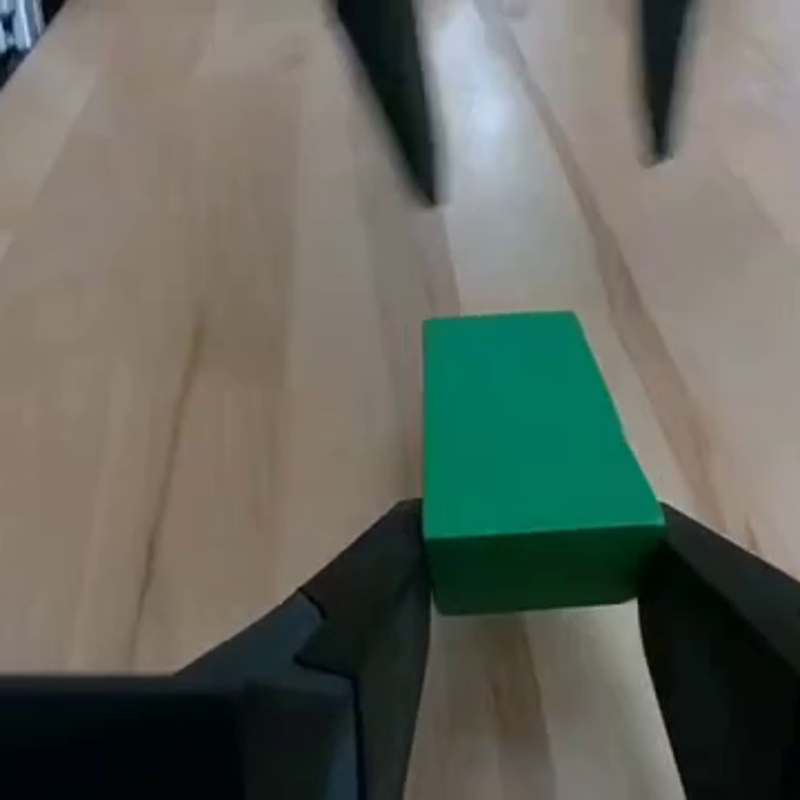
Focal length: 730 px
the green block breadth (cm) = 2.8
